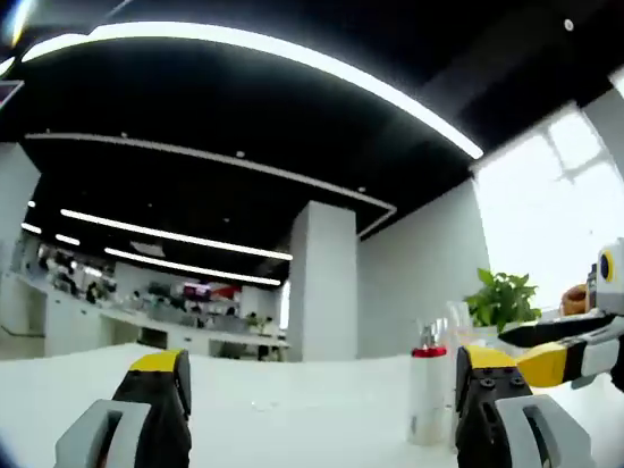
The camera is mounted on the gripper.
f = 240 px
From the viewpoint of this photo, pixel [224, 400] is 34.8 centimeters away.
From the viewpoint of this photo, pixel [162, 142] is 242.9 centimeters away.
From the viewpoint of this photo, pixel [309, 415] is 32.1 centimeters away.
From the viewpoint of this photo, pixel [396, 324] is 296.0 centimeters away.
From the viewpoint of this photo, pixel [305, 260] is 292.9 centimeters away.
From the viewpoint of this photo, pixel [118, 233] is 388.1 centimeters away.
